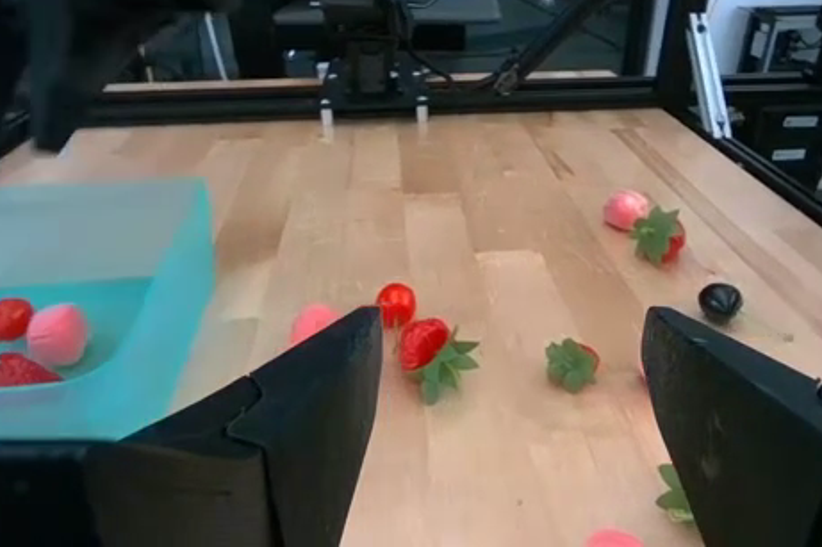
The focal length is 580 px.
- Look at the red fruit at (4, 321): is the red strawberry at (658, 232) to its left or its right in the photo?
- right
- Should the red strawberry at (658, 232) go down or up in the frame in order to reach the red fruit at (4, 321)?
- down
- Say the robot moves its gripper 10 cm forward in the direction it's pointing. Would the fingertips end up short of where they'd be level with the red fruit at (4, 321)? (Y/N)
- Y
